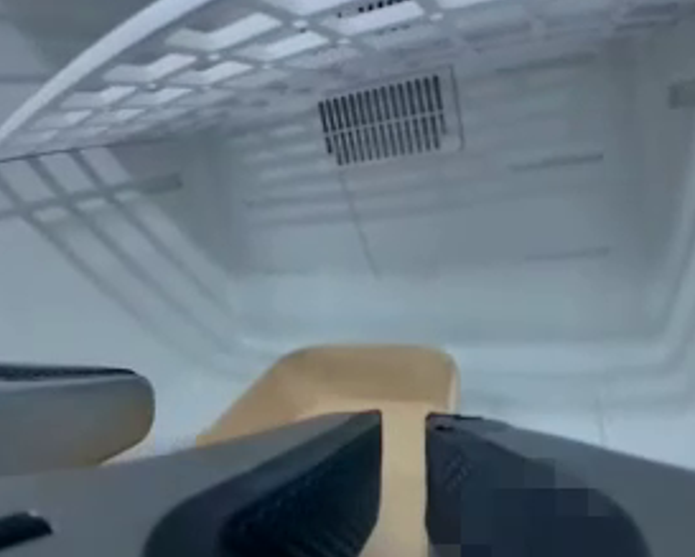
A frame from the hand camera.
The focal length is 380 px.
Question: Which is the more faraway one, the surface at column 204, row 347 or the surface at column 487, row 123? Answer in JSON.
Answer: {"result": "surface at column 204, row 347"}

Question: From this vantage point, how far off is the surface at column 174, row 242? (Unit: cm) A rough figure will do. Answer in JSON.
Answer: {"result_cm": 30}

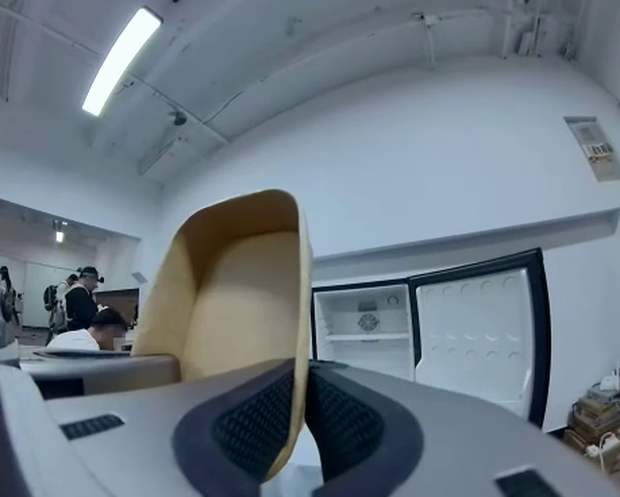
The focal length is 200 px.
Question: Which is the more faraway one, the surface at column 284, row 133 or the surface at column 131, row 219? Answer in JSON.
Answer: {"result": "surface at column 131, row 219"}

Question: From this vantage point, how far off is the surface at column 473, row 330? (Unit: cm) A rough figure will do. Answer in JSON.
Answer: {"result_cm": 44}

